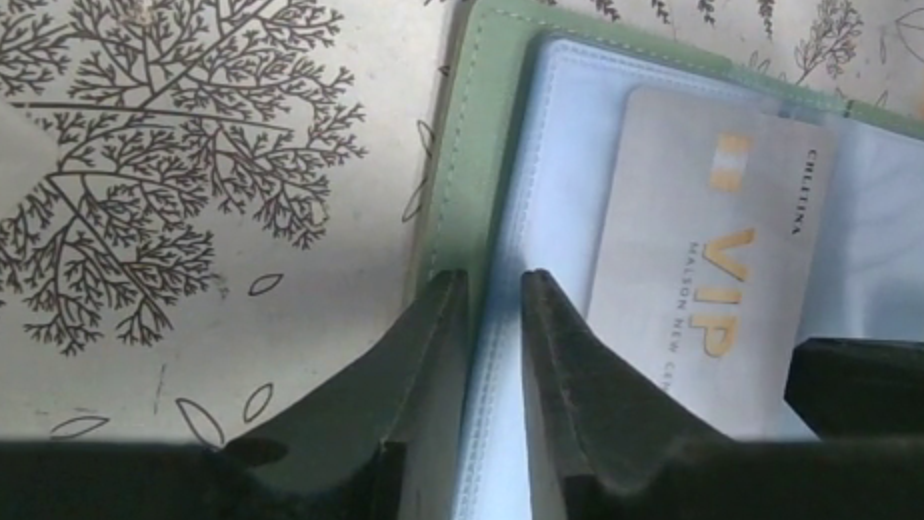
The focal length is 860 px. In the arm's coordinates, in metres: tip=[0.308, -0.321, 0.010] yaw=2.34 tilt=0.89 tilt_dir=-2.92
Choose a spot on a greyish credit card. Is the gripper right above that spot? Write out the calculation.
Greyish credit card: pixel (723, 169)
Where the gripper would land: (483, 281)
Offset right in the image ≈ 0.052 m
Offset up in the image ≈ 0.016 m
Image right, in the arm's axes = (cos(yaw), sin(yaw)) = (cos(2.34), sin(2.34)) = (-0.696, 0.718)
Image up, in the arm's axes = (-sin(yaw), cos(yaw)) = (-0.718, -0.696)
Move = offset right × image right + offset up × image up = 0.052 × (-0.696, 0.718) + 0.016 × (-0.718, -0.696) = (-0.048, 0.026) m
Target = tip + move = (0.308, -0.321) + (-0.048, 0.026) = (0.260, -0.295) m
Length of the move = √((-0.048)² + 0.026²) = 0.055 m
Lined up (within 0.02 m)? 0.055 ≥ 0.02, so no
